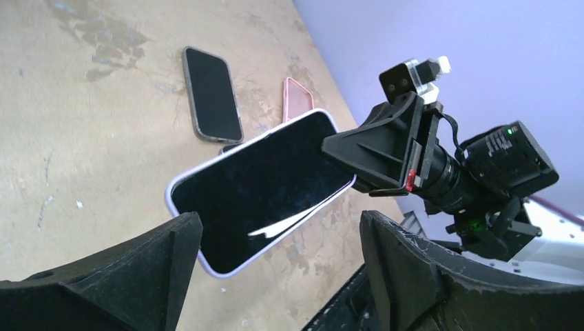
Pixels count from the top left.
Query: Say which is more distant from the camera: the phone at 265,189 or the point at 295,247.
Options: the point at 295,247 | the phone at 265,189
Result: the point at 295,247
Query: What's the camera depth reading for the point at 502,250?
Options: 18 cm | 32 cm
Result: 32 cm
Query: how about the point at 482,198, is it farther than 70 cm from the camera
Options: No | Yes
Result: No
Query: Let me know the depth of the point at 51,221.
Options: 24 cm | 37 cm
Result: 24 cm
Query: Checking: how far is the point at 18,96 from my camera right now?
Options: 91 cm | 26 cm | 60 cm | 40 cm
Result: 26 cm
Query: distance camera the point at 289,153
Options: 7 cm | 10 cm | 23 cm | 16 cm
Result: 23 cm
